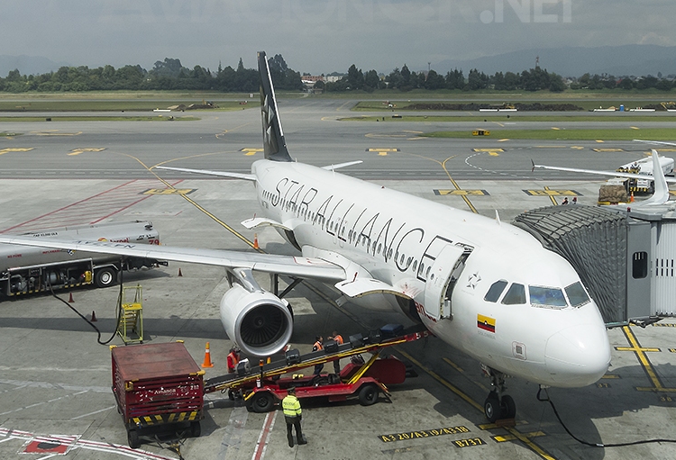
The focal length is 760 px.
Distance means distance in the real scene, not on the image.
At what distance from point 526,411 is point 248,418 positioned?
7.61 metres

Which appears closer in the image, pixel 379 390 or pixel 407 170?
pixel 379 390

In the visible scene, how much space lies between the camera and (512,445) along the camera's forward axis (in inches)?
738

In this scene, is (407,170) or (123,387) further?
(407,170)

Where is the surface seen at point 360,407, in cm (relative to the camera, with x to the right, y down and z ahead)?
(62, 499, 2131)

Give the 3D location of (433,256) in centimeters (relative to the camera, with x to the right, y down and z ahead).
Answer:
(262, 72, 2079)

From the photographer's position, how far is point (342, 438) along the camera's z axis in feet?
62.9

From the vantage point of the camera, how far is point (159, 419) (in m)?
18.6

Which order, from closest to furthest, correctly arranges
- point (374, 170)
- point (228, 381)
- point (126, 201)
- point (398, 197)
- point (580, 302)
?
point (580, 302), point (228, 381), point (398, 197), point (126, 201), point (374, 170)

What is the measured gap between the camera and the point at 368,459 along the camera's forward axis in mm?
17985

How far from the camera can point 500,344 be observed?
1780 centimetres

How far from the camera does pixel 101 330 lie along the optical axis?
28196 mm

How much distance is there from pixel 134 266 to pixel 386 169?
39.7m

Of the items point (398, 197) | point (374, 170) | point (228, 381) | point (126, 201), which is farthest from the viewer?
point (374, 170)

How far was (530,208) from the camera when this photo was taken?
5202cm

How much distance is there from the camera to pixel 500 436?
19275 mm

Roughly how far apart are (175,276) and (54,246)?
11.9 metres

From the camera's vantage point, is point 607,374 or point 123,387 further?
point 607,374

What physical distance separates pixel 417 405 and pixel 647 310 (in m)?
6.80

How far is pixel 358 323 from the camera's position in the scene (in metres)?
28.8

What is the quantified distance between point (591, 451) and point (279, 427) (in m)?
7.84

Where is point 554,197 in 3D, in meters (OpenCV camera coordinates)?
(16.16, -2.41, 56.87)

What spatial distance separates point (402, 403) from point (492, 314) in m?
4.88
